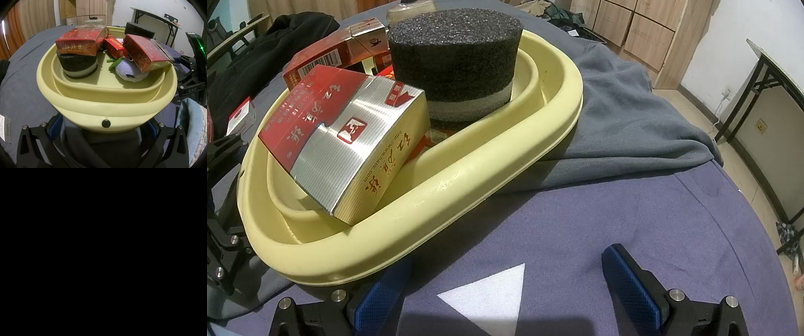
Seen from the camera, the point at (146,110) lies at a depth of 0.076 m.
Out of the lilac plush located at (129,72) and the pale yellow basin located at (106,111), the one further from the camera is the lilac plush.
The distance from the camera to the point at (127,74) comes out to 0.119 m.
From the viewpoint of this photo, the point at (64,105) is 0.081 m away.
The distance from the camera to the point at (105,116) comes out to 0.078 m.
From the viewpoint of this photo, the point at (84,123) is 0.076 m away.
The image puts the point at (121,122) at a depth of 0.076 m.
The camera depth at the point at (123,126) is 0.074 m.
